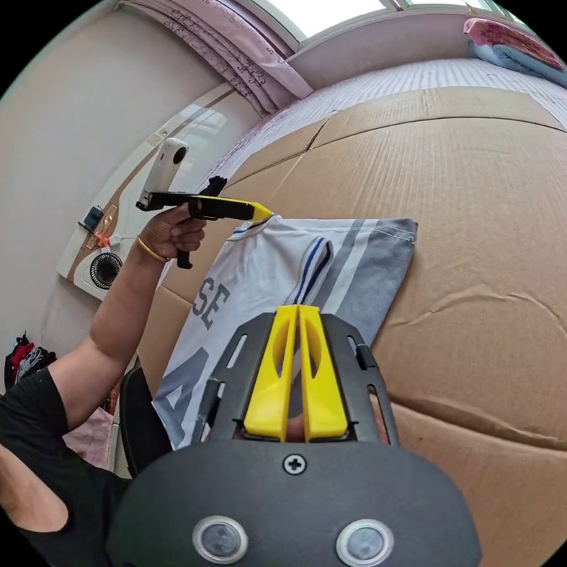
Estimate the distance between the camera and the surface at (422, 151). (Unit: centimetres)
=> about 33.3 cm
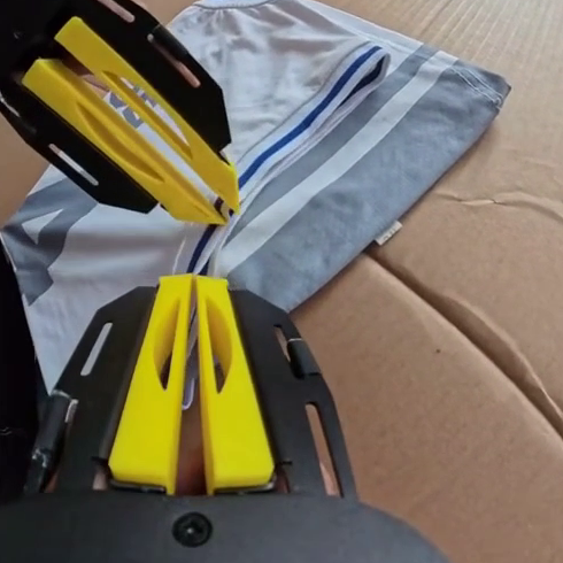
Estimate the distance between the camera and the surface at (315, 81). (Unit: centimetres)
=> about 31.0 cm
